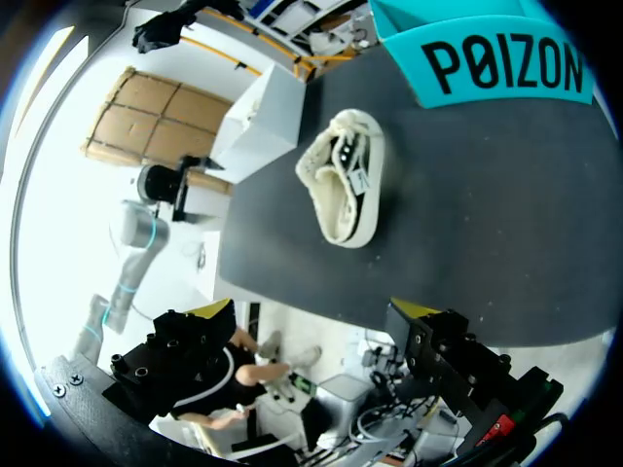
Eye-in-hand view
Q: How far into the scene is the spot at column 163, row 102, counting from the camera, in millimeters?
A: Depth: 1047 millimeters.
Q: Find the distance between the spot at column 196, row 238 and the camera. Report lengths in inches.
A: It's 55.0 inches away.
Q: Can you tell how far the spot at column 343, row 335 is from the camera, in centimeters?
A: 112.3 centimeters, roughly.
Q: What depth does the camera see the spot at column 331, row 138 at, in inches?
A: About 12.8 inches.
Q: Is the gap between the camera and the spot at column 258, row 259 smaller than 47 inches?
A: Yes
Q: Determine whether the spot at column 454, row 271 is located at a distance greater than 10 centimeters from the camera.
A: Yes
